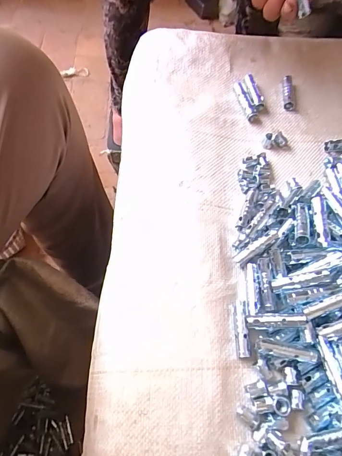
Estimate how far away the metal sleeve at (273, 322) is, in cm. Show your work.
Edge pixels: (246, 322), (307, 320)
Actual span ≈ 4.5 cm
Apparent span = √((307 − 246)² + (322 − 320)²) = 61 px
Focal length ≈ 320 px
Distance = focal length × actual span / apparent span = 320 × 4.5 / 61 = 23.6 cm
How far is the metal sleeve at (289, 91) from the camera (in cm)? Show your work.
Edge pixels: (287, 75), (289, 111)
Actual span ≈ 3.9 cm
Apparent span = √((289 − 287)² + (111 − 75)²) = 36 px
Distance = focal length × actual span / apparent span = 320 × 3.9 / 36 = 34.7 cm
